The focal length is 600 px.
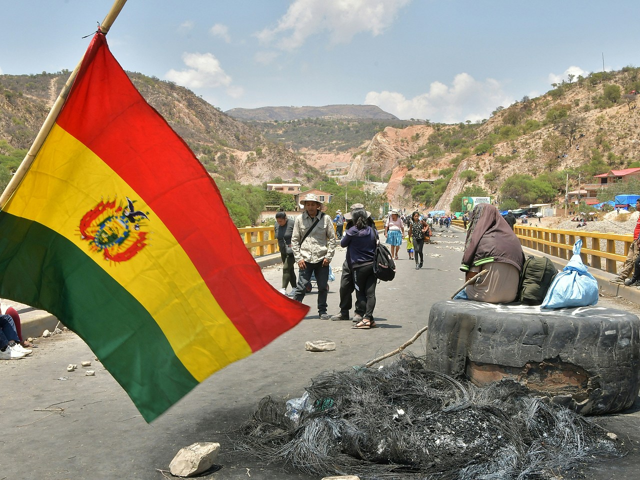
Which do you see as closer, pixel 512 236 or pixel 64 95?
pixel 64 95

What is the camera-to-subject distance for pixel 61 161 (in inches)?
130

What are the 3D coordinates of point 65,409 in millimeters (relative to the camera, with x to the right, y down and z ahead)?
(-2064, 1372, 4883)

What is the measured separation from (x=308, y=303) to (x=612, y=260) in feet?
24.4

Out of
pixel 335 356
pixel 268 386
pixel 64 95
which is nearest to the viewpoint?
pixel 64 95

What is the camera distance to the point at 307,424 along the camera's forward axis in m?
4.01

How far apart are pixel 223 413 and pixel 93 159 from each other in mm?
2297

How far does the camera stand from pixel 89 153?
3400mm

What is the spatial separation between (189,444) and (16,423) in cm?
147

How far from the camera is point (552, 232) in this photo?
19984mm

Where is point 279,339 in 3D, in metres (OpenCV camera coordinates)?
(-0.51, 1.26, 7.62)

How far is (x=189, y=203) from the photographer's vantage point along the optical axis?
372 cm

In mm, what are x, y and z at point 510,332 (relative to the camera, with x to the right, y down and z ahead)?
(1421, 691, 4488)

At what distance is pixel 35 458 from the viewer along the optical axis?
12.5 ft

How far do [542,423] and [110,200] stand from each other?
312 centimetres

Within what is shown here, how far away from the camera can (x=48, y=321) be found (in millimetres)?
8430

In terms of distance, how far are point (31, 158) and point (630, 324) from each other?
13.7ft

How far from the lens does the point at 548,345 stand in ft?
14.5

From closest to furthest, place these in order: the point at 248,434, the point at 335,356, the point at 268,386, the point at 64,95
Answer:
the point at 64,95
the point at 248,434
the point at 268,386
the point at 335,356

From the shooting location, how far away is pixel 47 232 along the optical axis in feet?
10.7

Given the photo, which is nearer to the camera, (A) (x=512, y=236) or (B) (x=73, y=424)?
(B) (x=73, y=424)

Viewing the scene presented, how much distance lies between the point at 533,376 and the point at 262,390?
2.28 meters
